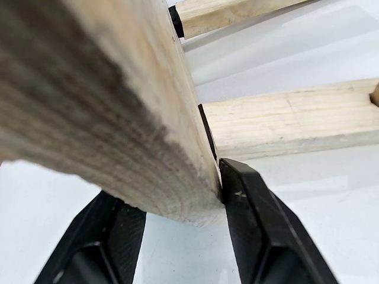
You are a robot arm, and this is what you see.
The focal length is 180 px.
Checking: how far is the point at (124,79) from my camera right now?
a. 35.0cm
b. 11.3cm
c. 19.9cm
b
